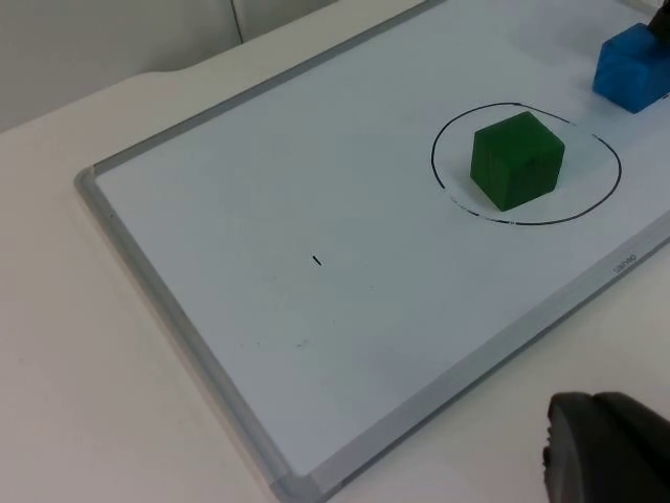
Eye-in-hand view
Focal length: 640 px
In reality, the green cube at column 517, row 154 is 7 cm wide.
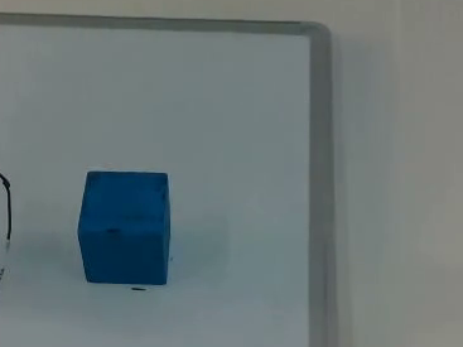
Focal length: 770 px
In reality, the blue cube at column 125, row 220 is 5 cm wide.
